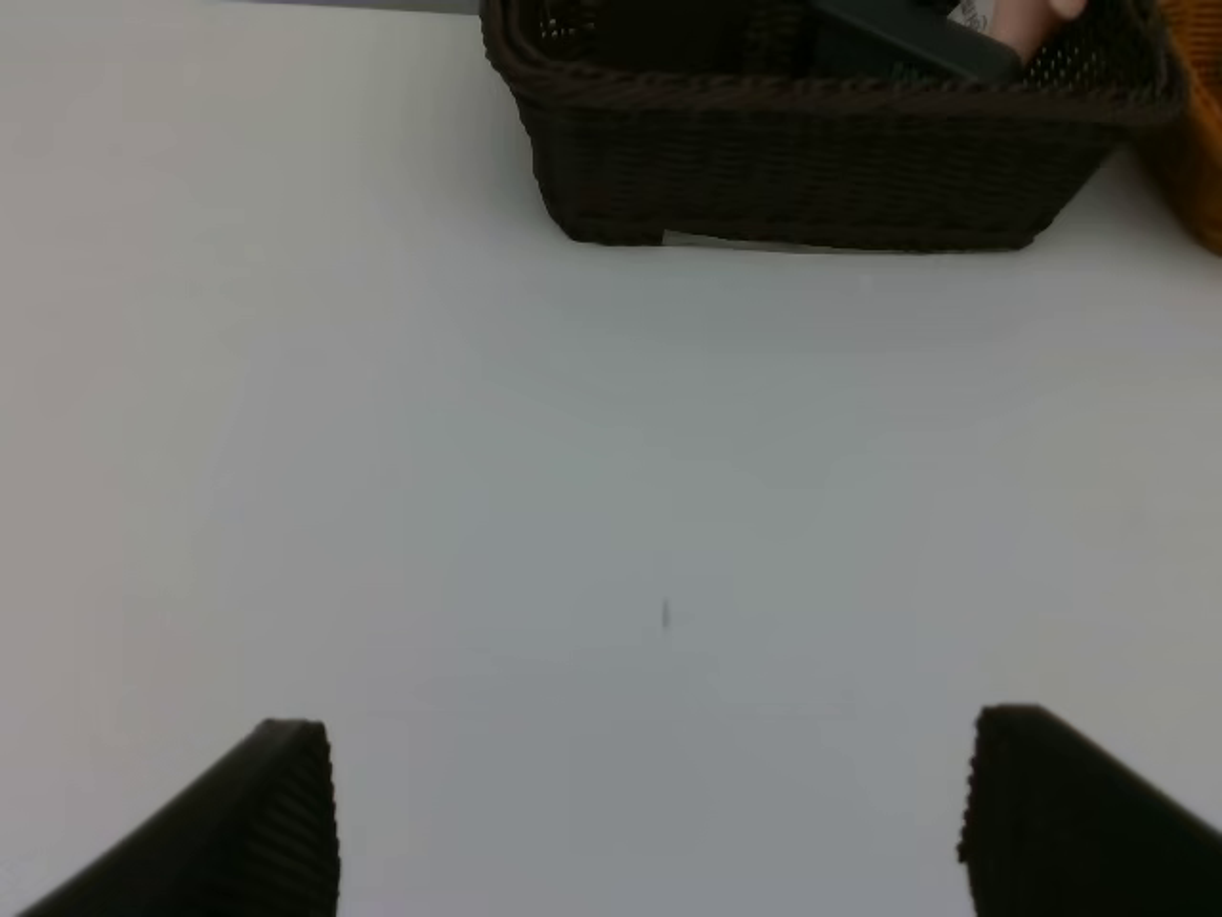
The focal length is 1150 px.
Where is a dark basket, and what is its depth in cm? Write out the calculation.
Position in the image: (766, 153)
Endpoints: (526, 125), (1154, 125)
Size in the image = 1154 - 526 = 628 px
Physical size ≈ 25.4 cm
Distance from the camera = focal length × physical size / size in the image = 1150 × 25.4 / 628 = 46.5 cm
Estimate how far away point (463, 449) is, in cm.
44.5
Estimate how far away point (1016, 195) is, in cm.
51.2
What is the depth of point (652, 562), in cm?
42.6
